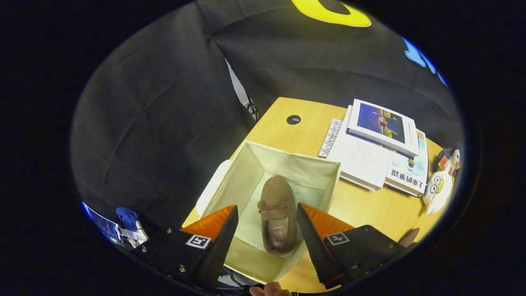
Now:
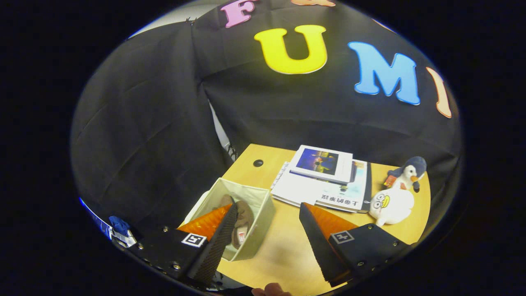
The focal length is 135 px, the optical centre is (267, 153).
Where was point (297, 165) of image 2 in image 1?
[358, 123]
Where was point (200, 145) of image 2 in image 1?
[215, 105]
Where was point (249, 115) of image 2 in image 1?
[278, 63]
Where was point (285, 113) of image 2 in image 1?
[327, 60]
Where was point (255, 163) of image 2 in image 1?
[290, 120]
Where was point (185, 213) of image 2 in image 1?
[199, 192]
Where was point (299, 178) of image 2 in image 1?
[362, 142]
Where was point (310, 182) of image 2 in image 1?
[376, 150]
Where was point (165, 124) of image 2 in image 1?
[168, 84]
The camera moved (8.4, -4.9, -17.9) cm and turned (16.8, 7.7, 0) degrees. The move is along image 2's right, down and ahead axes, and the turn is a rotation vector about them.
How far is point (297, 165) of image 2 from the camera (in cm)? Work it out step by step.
In image 1: (358, 123)
Lens distortion: too large to triangulate
Depth ≈ 51.4 cm
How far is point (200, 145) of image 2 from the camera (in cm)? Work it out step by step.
In image 1: (215, 105)
Lens distortion: too large to triangulate
Depth ≈ 91.8 cm
